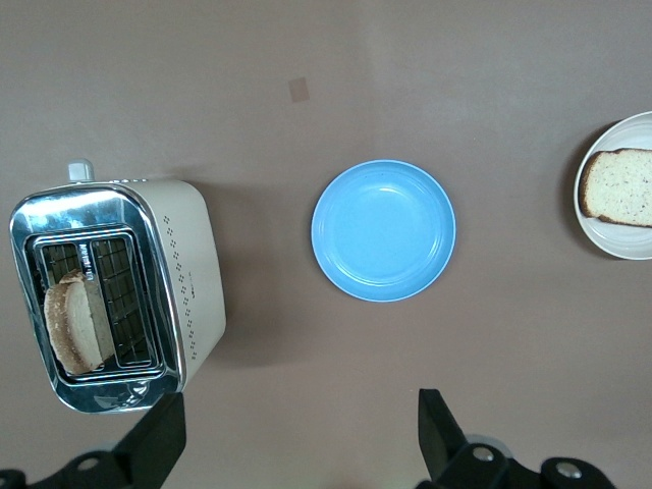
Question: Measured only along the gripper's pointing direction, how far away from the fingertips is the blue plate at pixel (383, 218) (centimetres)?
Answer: 39.8 centimeters

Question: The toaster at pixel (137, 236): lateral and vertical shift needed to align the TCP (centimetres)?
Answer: 18.2 centimeters left, 5.4 centimeters up

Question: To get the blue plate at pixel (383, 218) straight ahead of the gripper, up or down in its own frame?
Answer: up

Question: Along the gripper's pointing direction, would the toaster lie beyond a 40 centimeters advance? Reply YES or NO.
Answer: NO

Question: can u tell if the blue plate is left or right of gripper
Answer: right

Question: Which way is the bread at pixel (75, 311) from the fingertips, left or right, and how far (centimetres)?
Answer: 23.7 centimeters left

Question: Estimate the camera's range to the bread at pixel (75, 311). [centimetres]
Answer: 38.2 centimeters

